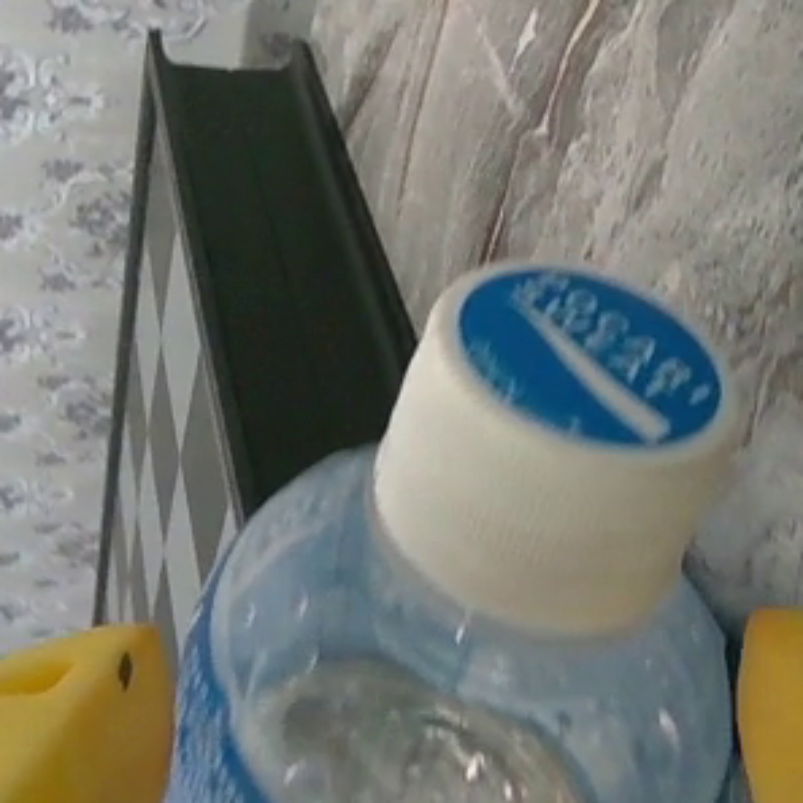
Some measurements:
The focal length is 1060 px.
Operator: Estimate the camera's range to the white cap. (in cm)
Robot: 8.4 centimetres.
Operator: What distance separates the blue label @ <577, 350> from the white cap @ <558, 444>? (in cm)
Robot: About 1.2 centimetres.
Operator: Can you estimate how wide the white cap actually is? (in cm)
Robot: Just about 2.8 centimetres.
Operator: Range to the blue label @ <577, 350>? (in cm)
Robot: About 9.4 centimetres from the camera.
